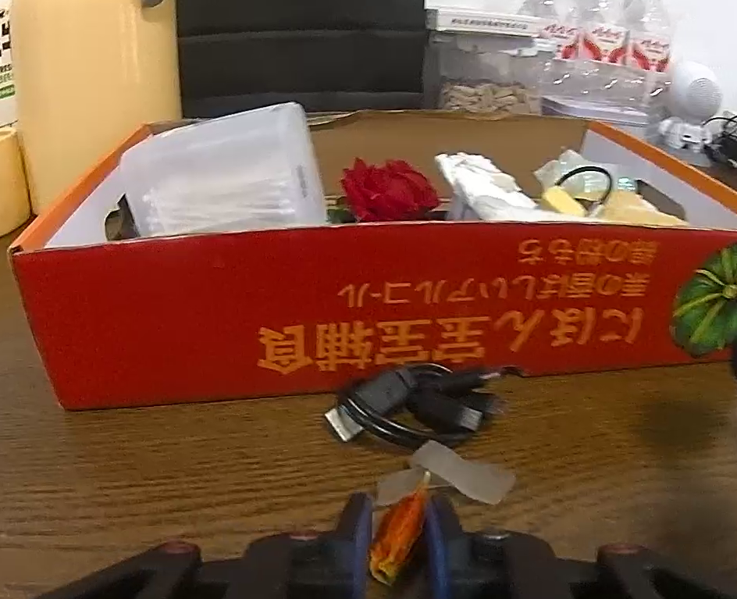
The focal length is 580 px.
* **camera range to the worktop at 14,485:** 0.177 meters.
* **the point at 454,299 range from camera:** 0.210 meters.
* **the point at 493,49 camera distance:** 0.510 meters.
